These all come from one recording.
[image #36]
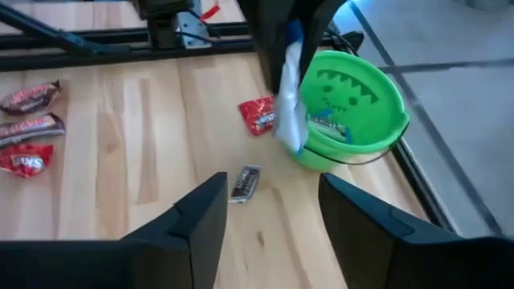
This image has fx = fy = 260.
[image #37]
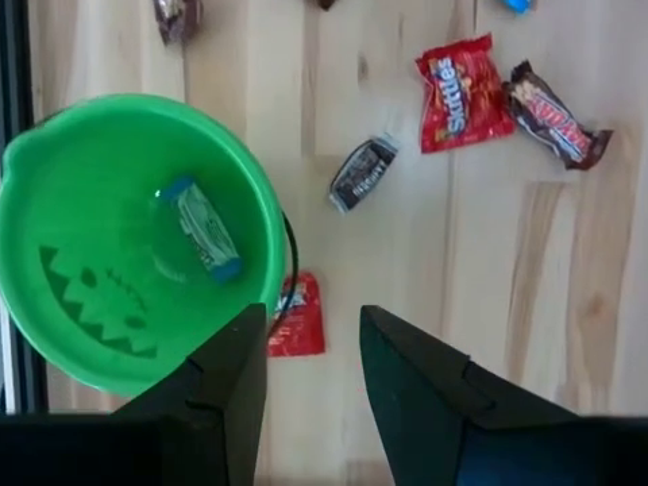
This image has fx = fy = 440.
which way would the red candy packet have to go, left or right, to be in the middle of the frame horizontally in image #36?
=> Right.
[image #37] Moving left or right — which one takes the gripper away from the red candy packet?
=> Left.
